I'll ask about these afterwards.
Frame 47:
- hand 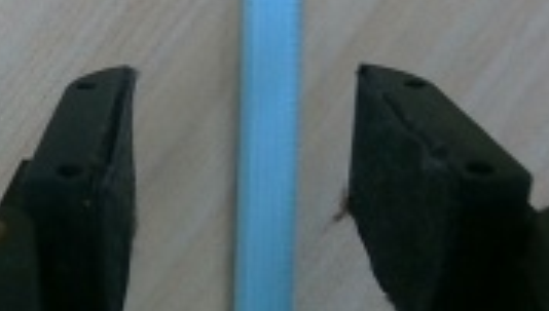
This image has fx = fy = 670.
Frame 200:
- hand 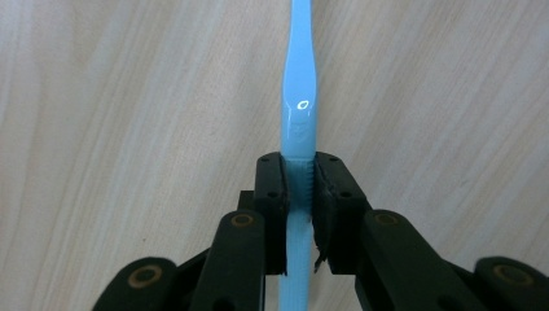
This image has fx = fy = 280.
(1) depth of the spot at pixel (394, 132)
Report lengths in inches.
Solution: 4.9 in
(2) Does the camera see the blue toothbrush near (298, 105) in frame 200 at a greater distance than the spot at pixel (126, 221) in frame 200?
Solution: No
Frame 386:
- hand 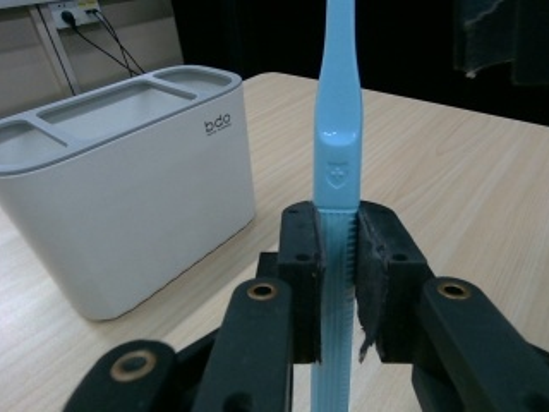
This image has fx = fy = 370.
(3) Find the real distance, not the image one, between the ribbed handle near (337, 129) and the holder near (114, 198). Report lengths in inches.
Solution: 6.1 in
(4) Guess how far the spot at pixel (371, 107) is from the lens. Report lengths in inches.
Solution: 19.0 in
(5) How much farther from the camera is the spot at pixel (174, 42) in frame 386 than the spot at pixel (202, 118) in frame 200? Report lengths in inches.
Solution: 61.8 in
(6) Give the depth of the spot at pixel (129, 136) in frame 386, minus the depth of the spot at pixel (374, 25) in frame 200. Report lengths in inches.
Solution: 3.0 in
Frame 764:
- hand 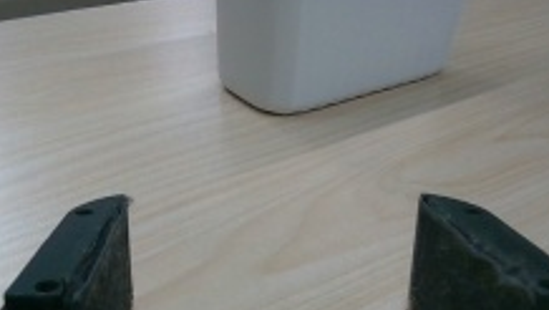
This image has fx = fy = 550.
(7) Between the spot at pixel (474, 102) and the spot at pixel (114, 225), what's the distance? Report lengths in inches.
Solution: 11.3 in
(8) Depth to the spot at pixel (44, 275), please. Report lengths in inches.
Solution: 2.8 in
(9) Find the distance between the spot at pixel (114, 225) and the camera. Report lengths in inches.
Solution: 3.5 in
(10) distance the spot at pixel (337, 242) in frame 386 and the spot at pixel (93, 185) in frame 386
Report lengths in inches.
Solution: 5.8 in
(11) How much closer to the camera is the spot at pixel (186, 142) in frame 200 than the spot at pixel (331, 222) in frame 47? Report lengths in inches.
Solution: 0.9 in
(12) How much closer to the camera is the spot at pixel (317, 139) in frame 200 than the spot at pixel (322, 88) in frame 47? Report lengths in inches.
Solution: 0.9 in
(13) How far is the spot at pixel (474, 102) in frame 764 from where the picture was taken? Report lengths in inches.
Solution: 13.1 in
